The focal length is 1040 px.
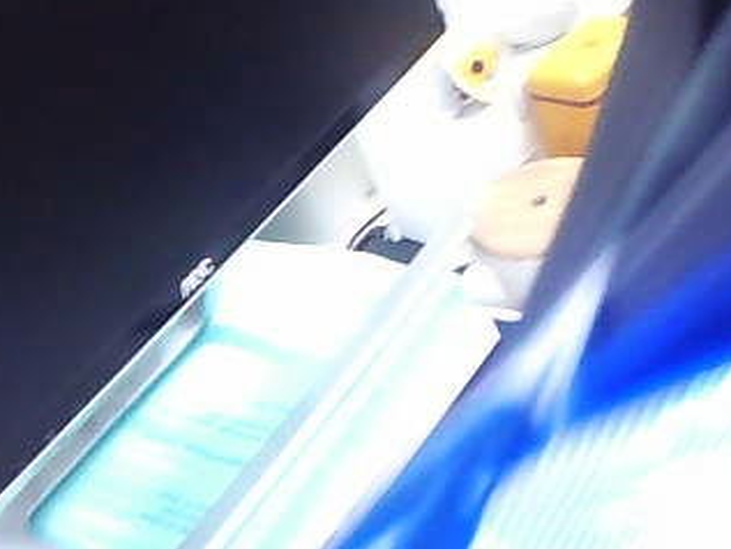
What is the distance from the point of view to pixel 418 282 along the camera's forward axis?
0.617 m

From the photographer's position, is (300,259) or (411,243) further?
(411,243)

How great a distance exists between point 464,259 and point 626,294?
562 mm

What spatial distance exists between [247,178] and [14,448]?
18.0cm

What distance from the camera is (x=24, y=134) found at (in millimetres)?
448

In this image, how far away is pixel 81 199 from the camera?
474mm

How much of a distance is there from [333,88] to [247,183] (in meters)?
0.084

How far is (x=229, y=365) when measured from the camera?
0.618 m

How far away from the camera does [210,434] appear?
0.575 meters

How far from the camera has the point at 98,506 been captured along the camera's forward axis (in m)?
0.560

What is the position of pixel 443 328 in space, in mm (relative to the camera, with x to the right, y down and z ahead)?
(46, 32, 611)

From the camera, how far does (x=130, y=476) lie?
0.570m

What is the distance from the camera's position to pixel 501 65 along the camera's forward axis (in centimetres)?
72.0

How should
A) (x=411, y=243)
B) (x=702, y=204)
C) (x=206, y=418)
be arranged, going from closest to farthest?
1. (x=702, y=204)
2. (x=206, y=418)
3. (x=411, y=243)

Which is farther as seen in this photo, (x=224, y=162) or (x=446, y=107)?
(x=446, y=107)

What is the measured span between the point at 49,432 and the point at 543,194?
35.3 cm

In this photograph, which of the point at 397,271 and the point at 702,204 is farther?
the point at 397,271

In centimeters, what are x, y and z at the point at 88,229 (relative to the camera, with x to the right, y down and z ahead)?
(-12.5, -2.0, 48.0)

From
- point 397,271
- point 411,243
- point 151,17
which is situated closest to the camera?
point 151,17

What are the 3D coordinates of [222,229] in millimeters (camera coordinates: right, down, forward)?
(-74, -23, 545)

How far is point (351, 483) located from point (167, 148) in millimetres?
198

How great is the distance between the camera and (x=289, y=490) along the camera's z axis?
1.726ft

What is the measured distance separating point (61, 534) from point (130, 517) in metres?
0.039
